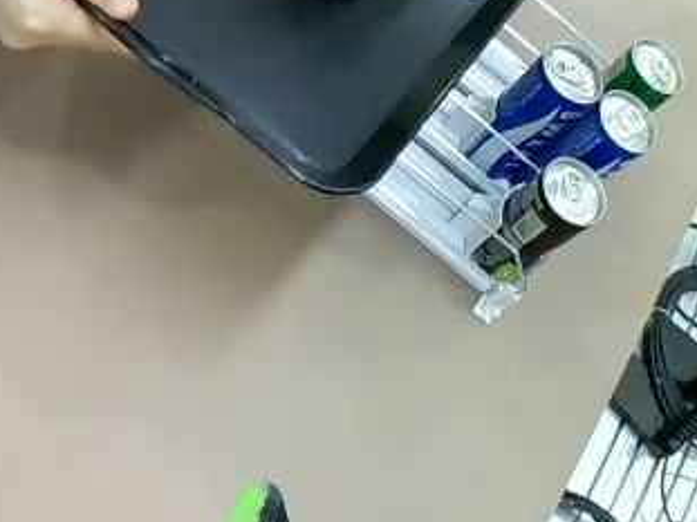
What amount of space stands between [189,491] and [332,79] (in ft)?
0.926

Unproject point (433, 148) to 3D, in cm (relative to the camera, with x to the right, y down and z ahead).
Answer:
(6.9, -9.2, 65.7)

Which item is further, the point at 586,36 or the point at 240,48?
the point at 586,36

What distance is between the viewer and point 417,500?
22.00 inches

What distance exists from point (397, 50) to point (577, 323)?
276mm

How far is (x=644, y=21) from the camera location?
0.821 meters

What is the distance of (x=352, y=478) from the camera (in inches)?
21.63

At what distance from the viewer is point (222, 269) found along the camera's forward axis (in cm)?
57.0

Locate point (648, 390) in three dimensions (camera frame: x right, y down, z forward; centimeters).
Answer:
(31.8, 14.0, 81.8)

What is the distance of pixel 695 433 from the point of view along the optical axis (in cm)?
78.9

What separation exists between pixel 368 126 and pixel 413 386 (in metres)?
0.195

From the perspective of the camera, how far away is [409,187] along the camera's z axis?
0.635 meters

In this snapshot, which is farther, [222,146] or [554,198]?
[222,146]

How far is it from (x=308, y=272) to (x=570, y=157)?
0.672 feet

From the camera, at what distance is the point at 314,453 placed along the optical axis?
1.794 ft

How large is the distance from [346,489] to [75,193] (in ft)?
0.917

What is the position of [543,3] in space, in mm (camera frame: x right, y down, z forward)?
(192, -261, 775)

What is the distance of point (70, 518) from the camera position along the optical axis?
18.95 inches

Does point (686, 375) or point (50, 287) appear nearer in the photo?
point (50, 287)

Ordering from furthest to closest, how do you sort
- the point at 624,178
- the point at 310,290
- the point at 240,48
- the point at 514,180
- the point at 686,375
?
1. the point at 686,375
2. the point at 624,178
3. the point at 514,180
4. the point at 310,290
5. the point at 240,48

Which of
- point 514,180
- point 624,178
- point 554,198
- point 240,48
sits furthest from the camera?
point 624,178

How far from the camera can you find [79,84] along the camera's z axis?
581mm

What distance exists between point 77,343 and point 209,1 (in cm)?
23.8
